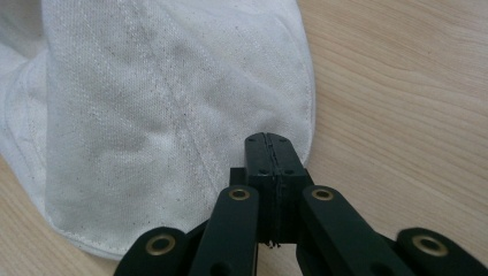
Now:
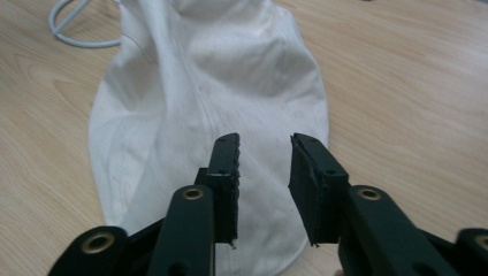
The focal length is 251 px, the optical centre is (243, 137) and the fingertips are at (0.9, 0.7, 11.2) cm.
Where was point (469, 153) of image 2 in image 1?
out of view
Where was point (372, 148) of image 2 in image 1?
[375, 76]
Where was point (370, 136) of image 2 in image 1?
[372, 61]
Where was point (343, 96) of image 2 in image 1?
[338, 14]
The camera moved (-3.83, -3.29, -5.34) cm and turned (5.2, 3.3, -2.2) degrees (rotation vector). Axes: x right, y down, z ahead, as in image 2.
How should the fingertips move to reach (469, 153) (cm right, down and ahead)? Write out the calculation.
Match in image 1: out of view, so can't triangulate
Estimated depth ≈ 23.1 cm
Right of the camera ≈ 21.0 cm
Down from the camera ≈ 1.5 cm
Offset = (right, down, depth) - fingertips = (21.0, 1.5, 23.1) - (0.9, 0.7, 11.2) = (20.1, 0.8, 11.9) cm
Between the fingers? no
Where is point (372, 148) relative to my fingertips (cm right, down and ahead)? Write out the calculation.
Match in image 1: (375, 76)
Lens distortion: small
With the camera's turn undone = (375, 76) rotated by (-5.2, -3.3, 2.2) degrees = (357, 106)
Parallax in y = 106 - 148 = -42 px
Pixels from centre = 106 - 137 = -31 px
Depth = (focal length * move down - pixels from centre * move ahead) / parallax = (251 * (-3.29) - (-31) * (-5.34)) / (-42) = (-825.79 - 165.54) / (-42) = -991.33 / (-42) = 23.6 cm
Right of the camera = (x - centre x) * depth / focal length = (372 - 243) * 23.6 / 251 = 12.1 cm
Down from the camera = (y - centre y) * depth / focal length = (148 - 137) * 23.6 / 251 = 1.0 cm
Offset = (right, down, depth) - fingertips = (12.1, 1.0, 23.6) - (0.9, 0.7, 11.2) = (11.2, 0.3, 12.4) cm
Between the fingers? no
